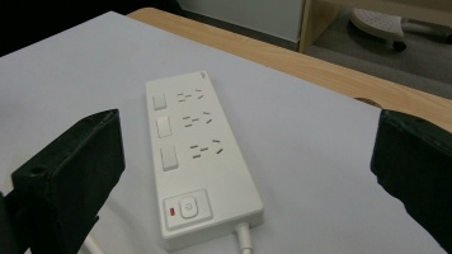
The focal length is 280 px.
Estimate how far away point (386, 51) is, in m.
1.584
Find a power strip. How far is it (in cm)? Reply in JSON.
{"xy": [207, 197], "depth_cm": 23.6}
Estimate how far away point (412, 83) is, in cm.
136.0
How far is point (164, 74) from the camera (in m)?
0.424
